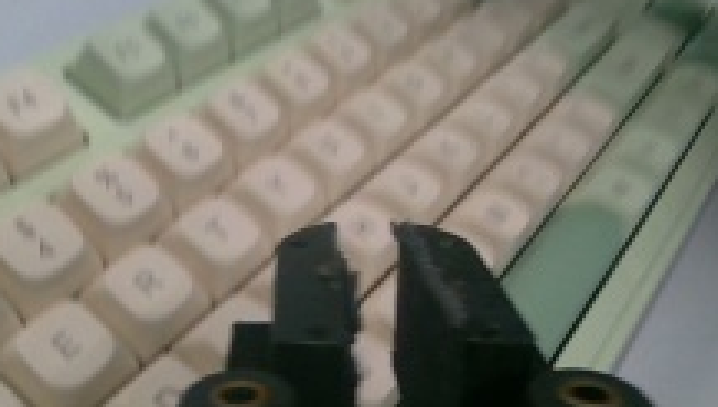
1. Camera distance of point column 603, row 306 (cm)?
16.3 cm.
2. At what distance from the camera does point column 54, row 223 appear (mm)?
The depth is 124 mm.
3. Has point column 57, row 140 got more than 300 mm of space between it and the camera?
no
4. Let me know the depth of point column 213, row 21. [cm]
Looks like 17.4 cm.
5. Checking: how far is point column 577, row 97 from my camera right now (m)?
About 0.211 m.
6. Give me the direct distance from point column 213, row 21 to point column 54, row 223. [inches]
I get 2.8 in.
